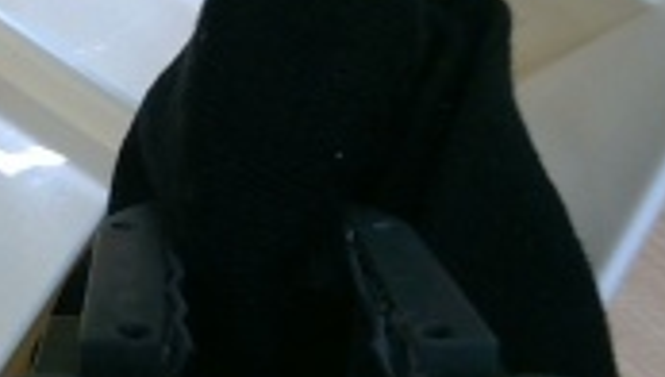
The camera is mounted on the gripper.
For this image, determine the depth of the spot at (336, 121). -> ~3.7 inches
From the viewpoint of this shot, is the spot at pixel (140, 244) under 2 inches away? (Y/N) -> N
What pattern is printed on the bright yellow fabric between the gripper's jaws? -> The fabric between the jaws isn't yellow; it is plain black.
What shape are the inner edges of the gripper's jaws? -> They are jagged, with a toothed outline.
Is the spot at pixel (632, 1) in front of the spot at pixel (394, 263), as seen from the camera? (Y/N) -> N
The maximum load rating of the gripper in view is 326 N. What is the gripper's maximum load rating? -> 326 N
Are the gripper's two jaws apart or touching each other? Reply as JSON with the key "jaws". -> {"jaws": "apart"}
